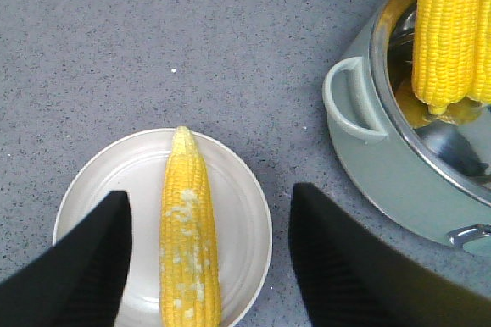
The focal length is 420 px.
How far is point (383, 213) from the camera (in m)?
0.417
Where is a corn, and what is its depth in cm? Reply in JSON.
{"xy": [190, 298], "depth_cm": 33.4}
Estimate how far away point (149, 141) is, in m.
0.420
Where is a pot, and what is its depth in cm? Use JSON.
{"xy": [424, 174], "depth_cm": 30.8}
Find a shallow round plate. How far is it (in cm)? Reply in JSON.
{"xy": [130, 165], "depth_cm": 41.7}
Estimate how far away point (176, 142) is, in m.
0.398
